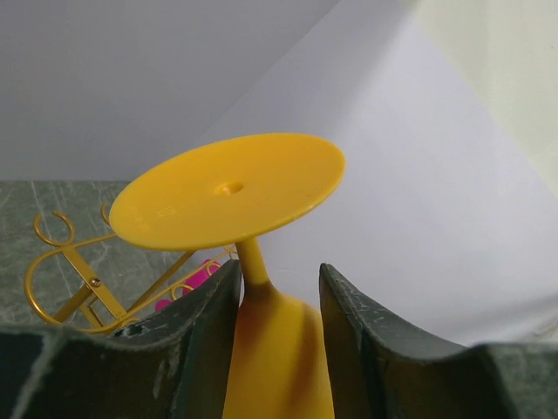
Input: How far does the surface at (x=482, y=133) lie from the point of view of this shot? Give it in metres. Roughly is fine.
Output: Close to 0.83 metres.
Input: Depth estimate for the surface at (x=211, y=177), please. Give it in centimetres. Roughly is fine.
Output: The depth is 12 centimetres.
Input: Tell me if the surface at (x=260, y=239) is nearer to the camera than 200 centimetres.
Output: Yes.
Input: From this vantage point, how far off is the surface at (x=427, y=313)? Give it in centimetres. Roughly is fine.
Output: I'd estimate 91 centimetres.
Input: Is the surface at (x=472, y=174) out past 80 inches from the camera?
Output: No.
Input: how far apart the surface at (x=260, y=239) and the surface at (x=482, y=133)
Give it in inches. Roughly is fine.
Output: Straight line: 25 inches.
